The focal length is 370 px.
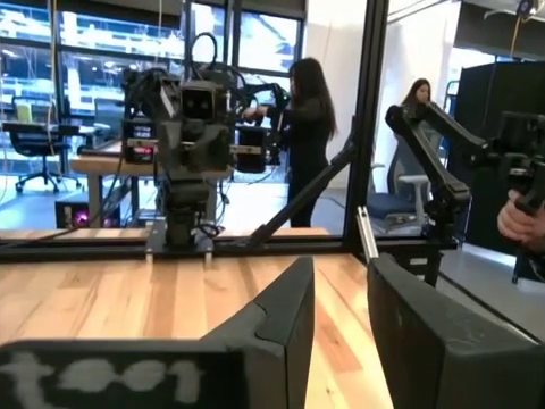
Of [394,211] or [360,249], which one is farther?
[394,211]

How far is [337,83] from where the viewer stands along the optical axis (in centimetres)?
462.0

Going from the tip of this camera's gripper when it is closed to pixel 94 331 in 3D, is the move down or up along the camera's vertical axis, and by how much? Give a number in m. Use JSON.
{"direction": "down", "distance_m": 0.140}

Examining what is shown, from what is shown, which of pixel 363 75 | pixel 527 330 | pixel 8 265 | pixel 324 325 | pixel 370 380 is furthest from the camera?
pixel 527 330

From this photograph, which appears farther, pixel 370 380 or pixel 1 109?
pixel 1 109

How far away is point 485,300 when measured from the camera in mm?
2710

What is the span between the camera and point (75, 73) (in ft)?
13.53

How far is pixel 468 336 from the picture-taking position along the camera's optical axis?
0.188ft

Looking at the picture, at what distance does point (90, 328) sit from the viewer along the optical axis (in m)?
0.49

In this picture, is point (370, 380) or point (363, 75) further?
point (363, 75)

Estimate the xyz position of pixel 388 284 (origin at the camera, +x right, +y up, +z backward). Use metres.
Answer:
(0.027, -0.018, -0.082)

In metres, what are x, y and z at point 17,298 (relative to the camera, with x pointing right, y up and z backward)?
(-0.361, -0.134, -0.558)

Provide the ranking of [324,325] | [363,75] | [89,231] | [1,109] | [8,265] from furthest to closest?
1. [1,109]
2. [89,231]
3. [363,75]
4. [8,265]
5. [324,325]

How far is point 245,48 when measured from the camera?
176.67 inches

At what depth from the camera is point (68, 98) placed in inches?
163.48

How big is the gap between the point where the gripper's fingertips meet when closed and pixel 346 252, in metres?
0.73

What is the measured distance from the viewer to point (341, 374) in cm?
41.9

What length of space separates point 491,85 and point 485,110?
0.21m

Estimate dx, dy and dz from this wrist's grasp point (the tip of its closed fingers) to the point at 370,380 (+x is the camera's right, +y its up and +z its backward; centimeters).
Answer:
(9.2, -18.3, -30.4)

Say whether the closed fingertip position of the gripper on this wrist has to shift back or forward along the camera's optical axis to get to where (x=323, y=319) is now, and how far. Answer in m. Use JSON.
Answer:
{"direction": "forward", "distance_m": 0.430}

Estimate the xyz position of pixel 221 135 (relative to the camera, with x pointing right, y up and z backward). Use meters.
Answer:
(-0.064, 0.089, -0.487)

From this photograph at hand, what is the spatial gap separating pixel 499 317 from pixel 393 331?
3.01 meters

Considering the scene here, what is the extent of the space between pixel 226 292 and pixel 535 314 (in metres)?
2.87

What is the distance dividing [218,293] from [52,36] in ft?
14.62

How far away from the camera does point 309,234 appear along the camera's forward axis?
0.88m

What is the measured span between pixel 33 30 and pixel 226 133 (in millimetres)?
4571

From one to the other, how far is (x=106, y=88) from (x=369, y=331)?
4.39 meters
